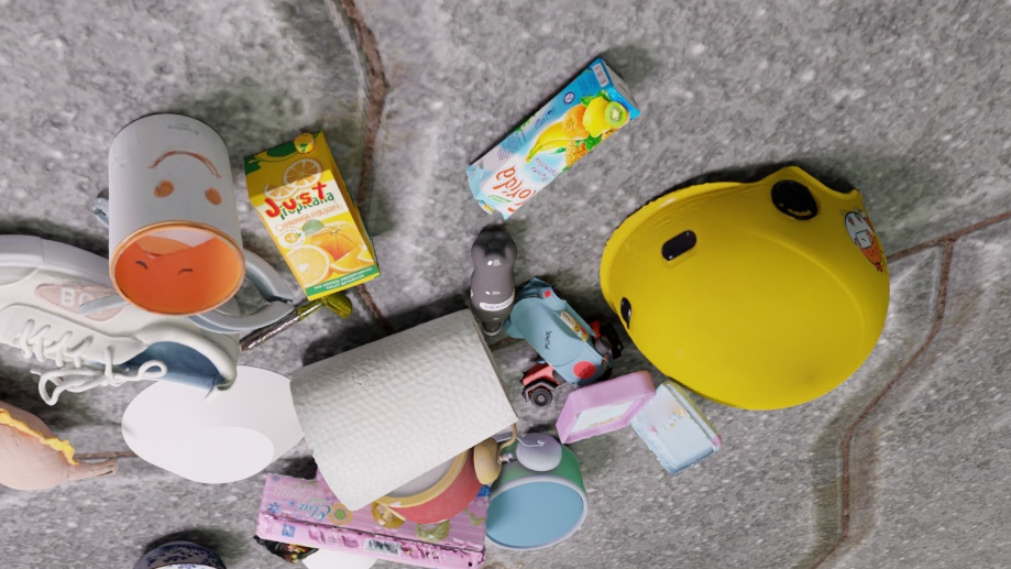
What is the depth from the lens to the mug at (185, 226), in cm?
65.1
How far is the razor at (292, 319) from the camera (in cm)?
82.5
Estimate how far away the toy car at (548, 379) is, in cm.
91.9
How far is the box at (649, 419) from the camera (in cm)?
94.4
